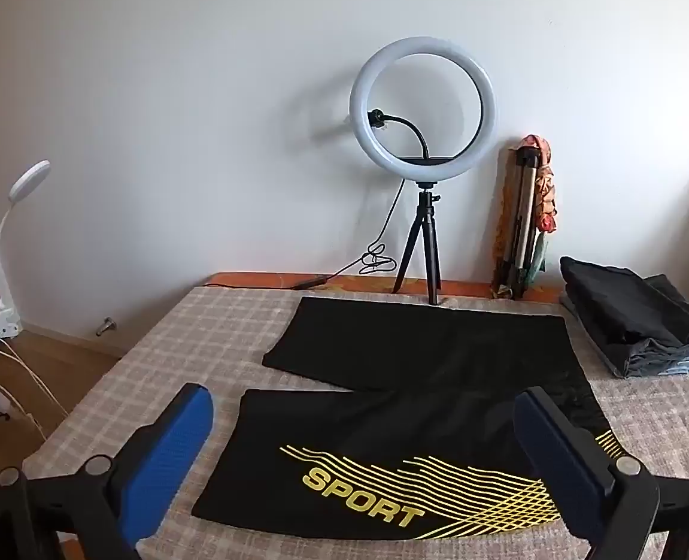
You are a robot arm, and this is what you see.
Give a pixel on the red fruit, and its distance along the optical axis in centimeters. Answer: I can't see the red fruit here.
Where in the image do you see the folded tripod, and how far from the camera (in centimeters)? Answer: (527, 218), 69.5 centimeters
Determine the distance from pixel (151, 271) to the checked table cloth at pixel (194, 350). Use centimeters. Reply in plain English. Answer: Measured in 3D, the distance from pixel (151, 271) to the checked table cloth at pixel (194, 350) is 51.3 centimeters.
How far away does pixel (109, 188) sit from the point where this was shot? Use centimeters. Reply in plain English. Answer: The distance between the camera and pixel (109, 188) comes out to 90.5 centimeters.
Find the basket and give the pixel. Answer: I can't spot any basket.
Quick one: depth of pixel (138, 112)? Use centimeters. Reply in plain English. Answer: From where the picture was taken, pixel (138, 112) is about 78.2 centimeters away.
